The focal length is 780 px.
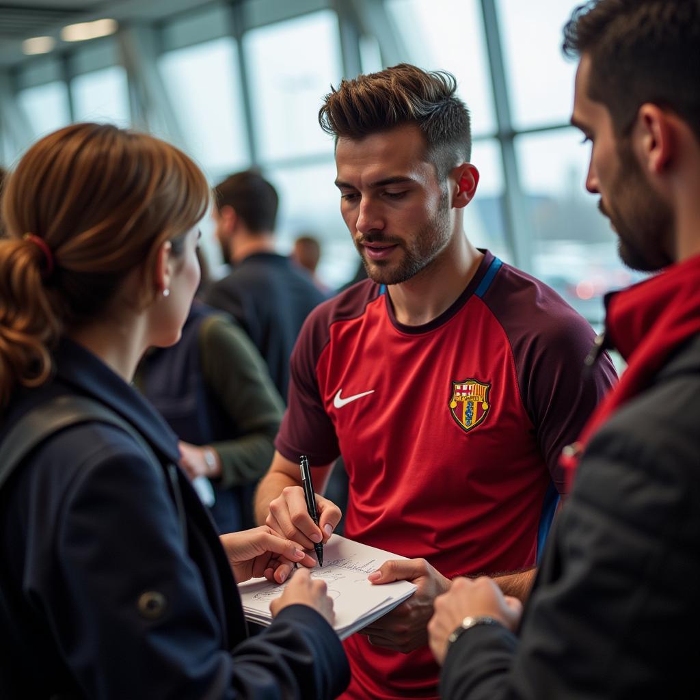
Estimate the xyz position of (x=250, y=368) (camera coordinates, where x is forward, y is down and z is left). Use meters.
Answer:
(2.61, 0.06, 0.33)

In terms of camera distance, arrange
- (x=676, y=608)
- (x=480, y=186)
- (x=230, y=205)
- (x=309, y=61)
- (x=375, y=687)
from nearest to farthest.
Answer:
1. (x=676, y=608)
2. (x=375, y=687)
3. (x=230, y=205)
4. (x=480, y=186)
5. (x=309, y=61)

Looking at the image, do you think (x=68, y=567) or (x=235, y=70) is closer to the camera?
(x=68, y=567)

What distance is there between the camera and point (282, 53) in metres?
7.28

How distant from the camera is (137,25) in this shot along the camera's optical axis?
8195mm

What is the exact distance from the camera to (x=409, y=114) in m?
1.77

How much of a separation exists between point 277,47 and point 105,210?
673cm

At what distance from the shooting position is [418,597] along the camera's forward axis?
1448mm

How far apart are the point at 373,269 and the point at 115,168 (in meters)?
0.79

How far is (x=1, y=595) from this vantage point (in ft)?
3.41

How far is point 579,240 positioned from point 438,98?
4.29 metres

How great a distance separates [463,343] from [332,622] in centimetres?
70

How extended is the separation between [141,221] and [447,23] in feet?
18.1

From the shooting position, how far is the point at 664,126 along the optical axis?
963 mm

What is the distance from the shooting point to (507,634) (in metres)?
1.09

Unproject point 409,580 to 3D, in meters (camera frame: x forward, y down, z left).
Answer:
(1.47, 0.43, -0.11)

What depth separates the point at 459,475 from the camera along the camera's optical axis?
162 centimetres

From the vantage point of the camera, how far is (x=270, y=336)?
3.30m

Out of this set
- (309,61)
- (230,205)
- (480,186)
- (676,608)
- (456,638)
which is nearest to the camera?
(676,608)

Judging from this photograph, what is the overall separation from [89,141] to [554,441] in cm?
102

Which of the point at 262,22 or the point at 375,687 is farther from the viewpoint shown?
the point at 262,22

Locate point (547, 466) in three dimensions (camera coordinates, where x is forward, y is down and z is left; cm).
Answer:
(161, 24, -41)
